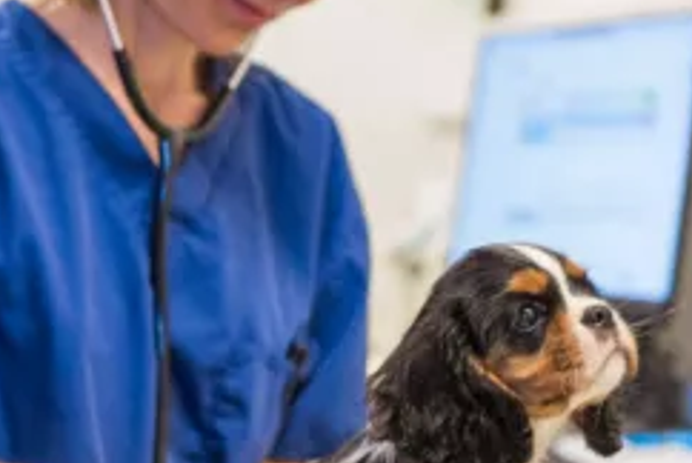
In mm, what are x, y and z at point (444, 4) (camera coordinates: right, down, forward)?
(169, -392, 3309)

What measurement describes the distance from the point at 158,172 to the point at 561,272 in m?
0.40

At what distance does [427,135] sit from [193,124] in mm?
2004

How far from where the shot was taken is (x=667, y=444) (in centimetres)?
206

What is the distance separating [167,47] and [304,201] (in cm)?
16

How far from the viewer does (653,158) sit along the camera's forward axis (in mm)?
2236

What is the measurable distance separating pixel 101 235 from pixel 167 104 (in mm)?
132

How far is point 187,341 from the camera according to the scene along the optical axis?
4.39 ft

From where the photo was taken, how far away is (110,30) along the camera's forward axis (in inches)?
53.6

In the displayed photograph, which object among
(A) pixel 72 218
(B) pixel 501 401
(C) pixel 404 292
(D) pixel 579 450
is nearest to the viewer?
(B) pixel 501 401

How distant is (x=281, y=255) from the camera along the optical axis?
4.68ft

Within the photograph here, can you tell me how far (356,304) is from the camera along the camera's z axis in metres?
1.46

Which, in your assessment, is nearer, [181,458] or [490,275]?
[490,275]

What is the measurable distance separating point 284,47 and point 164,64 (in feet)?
6.78

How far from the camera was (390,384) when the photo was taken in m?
1.06

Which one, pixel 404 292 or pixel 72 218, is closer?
pixel 72 218

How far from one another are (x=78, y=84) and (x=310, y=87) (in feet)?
6.96

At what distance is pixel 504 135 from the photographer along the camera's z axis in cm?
259

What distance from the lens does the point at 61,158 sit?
52.6 inches

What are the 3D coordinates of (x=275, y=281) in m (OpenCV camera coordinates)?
(-0.05, 0.04, 1.41)

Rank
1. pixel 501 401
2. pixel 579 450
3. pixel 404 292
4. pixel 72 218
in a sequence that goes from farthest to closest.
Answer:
pixel 404 292 → pixel 579 450 → pixel 72 218 → pixel 501 401

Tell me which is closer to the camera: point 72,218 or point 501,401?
point 501,401

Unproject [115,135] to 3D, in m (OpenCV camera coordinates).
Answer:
(-0.17, -0.07, 1.36)
